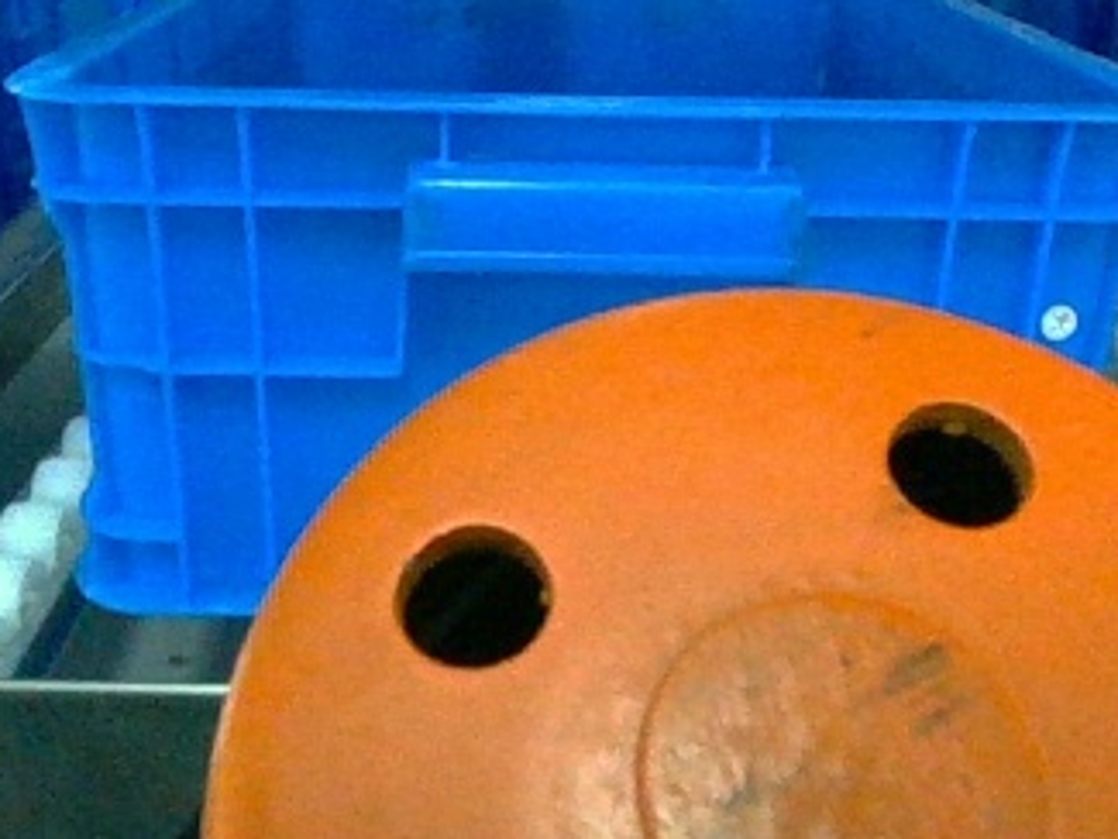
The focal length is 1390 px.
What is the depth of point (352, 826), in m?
0.07
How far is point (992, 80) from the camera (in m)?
0.50
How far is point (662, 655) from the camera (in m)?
0.07
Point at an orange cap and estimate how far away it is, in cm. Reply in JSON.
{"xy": [792, 730], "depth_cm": 7.0}
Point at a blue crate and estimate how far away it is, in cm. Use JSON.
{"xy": [318, 190], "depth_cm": 36.5}
